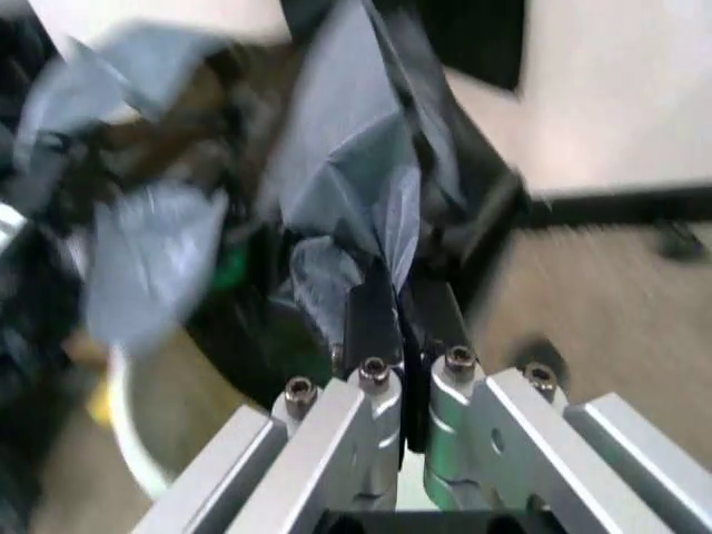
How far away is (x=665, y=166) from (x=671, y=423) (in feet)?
0.835

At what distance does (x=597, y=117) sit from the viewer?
45.7 centimetres

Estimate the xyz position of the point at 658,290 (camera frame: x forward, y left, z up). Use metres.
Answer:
(0.458, -0.396, -0.022)

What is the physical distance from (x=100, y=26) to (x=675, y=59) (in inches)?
31.04

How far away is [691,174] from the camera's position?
468mm

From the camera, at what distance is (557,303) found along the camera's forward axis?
1.595ft

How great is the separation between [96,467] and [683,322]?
0.795 meters

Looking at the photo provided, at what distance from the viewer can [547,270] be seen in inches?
20.40

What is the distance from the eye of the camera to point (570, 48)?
1.392 feet

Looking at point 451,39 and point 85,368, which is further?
point 85,368

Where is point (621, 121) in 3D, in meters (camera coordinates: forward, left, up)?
(0.453, -0.344, 0.139)

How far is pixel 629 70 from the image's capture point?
1.377ft

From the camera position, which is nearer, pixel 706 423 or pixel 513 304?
pixel 706 423

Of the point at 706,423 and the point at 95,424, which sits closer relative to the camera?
the point at 706,423

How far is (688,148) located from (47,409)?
0.962 metres

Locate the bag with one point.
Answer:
[384,223]

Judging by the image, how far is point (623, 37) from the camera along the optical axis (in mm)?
404

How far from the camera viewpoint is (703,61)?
397 millimetres
